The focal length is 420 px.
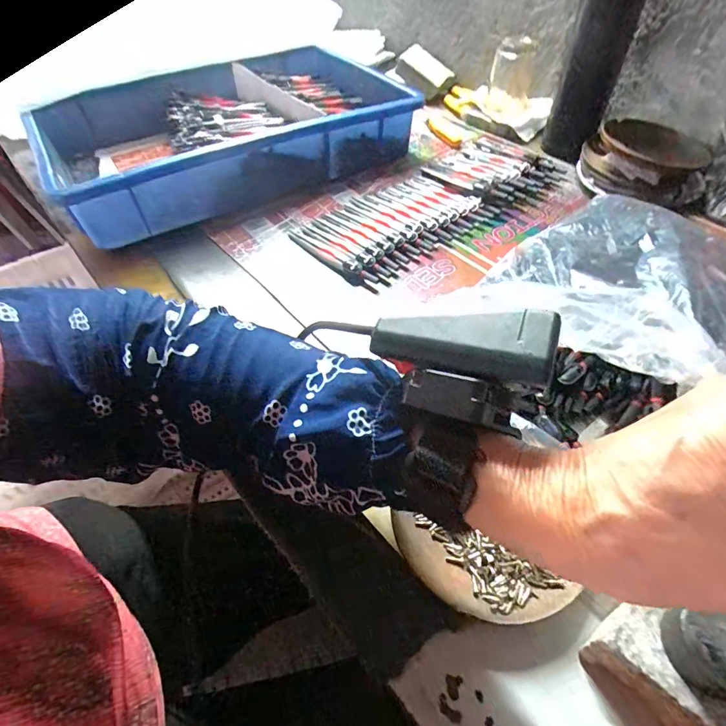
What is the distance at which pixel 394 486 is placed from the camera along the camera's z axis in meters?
0.166

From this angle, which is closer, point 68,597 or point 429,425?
point 429,425

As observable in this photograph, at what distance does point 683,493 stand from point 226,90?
65.0cm

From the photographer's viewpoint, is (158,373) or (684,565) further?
(158,373)

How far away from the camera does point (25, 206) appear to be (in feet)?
3.935

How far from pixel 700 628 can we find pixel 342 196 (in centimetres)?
48.9

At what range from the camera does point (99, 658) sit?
0.268 meters

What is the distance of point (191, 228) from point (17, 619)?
378 mm

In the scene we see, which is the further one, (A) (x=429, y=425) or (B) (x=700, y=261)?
(B) (x=700, y=261)

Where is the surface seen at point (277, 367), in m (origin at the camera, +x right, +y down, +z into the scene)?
(-0.040, 0.002, 0.197)

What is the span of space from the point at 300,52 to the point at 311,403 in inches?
24.52

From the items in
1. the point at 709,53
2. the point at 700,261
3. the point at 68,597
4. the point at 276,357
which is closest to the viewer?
the point at 276,357

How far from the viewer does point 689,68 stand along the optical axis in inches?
18.46

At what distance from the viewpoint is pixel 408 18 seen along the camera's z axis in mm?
685

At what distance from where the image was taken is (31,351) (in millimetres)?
183

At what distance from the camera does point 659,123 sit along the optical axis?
0.511 metres

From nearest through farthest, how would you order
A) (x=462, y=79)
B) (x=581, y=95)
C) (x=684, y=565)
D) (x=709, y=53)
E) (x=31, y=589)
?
(x=684, y=565) → (x=31, y=589) → (x=709, y=53) → (x=581, y=95) → (x=462, y=79)

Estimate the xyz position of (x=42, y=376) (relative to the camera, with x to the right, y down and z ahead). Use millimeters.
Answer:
(-140, 6, 185)

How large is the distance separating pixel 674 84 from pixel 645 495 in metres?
0.576

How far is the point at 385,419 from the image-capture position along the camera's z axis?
0.170 metres

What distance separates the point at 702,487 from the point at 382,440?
0.100 metres

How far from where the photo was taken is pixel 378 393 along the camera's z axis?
0.586 ft

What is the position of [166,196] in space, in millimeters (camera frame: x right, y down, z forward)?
(-200, -170, 431)
